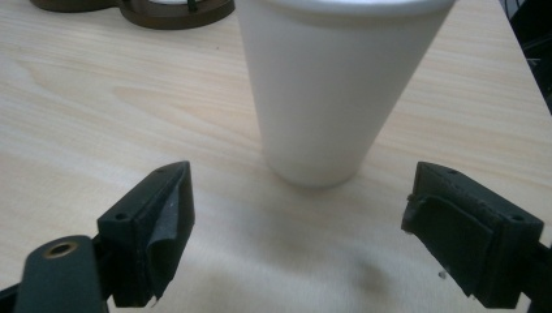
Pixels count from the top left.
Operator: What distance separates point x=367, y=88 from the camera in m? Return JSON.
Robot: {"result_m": 0.088}
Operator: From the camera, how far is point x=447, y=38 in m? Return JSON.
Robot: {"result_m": 0.232}
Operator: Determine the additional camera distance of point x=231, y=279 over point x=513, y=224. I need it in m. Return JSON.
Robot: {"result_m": 0.053}
